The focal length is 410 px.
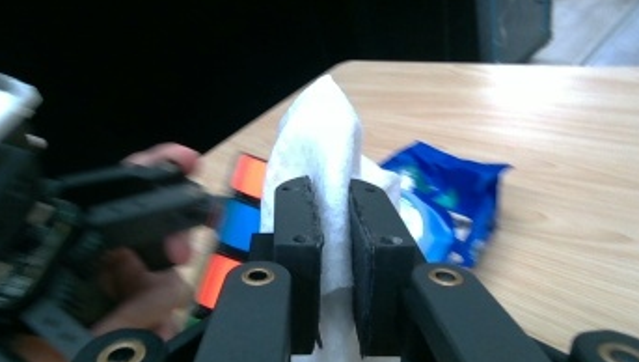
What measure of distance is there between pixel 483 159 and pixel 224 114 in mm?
919

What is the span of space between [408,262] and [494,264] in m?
0.237

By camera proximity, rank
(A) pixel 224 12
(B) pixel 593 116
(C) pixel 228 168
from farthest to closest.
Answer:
(A) pixel 224 12, (C) pixel 228 168, (B) pixel 593 116

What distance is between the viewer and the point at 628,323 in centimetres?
22.9

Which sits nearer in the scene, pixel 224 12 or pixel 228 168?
pixel 228 168

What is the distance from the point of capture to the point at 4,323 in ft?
0.449

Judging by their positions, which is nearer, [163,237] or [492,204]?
[163,237]

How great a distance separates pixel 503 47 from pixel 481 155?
1.453 m

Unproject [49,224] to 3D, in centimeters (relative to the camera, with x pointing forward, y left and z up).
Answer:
(15.2, 10.7, -1.7)

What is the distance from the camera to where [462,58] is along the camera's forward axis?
4.782 feet

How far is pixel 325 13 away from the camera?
1433mm

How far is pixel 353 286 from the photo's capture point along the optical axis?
0.087 metres

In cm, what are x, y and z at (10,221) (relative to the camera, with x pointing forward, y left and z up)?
(13.1, 10.7, -1.4)

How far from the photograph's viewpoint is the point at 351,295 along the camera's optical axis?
0.292ft

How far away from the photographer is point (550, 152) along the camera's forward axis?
1.191ft

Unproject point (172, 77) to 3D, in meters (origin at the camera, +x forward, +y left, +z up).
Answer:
(1.035, 0.384, 0.270)

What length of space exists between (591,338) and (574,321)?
21.7 centimetres

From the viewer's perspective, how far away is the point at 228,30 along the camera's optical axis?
45.13 inches

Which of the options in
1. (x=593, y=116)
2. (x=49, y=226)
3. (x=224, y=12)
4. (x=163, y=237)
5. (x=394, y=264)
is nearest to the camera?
(x=394, y=264)

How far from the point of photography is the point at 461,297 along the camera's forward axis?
65 millimetres

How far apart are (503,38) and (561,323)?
5.327 ft

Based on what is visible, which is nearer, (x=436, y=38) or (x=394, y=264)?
(x=394, y=264)

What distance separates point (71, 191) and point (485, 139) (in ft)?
1.184
